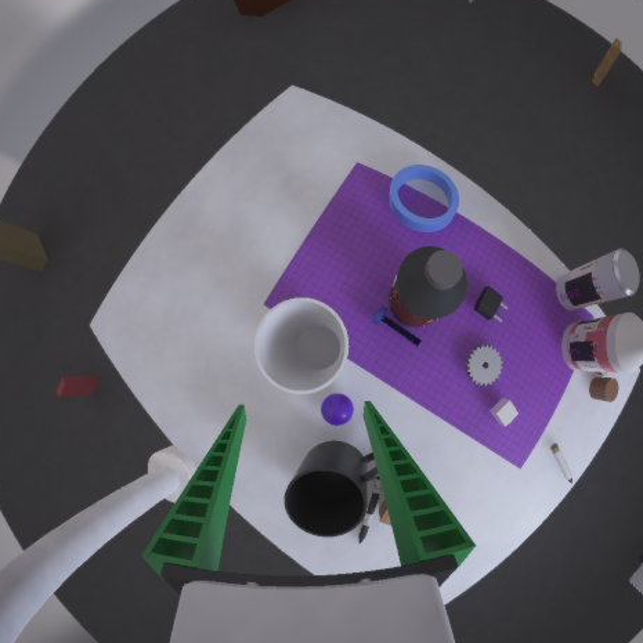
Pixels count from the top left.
So how far away from us is the charger at pixel (490, 303) in this picture? Round it. -> It's roughly 33 cm from the lens.
So how far away from us is point (144, 210) in this picture? Round it. -> It's roughly 137 cm from the lens.
So how far away from us is the bolt at pixel (394, 327) in this picture? Round it. -> It's roughly 35 cm from the lens.
So how far away from us is the gear at pixel (488, 362) in this picture? Round it. -> It's roughly 33 cm from the lens.
So how far away from us is the mug at pixel (329, 491) in this picture? Round it. -> It's roughly 35 cm from the lens.
So how far away from us is the cup at pixel (302, 346) in this picture? Round it. -> It's roughly 37 cm from the lens.
Would you say the bottle at pixel (425, 289) is behind point (582, 159), depth-wise, from the camera's view? (Y/N) -> N
Say the depth of the ball at pixel (336, 409). Round it. -> I'd estimate 33 cm.
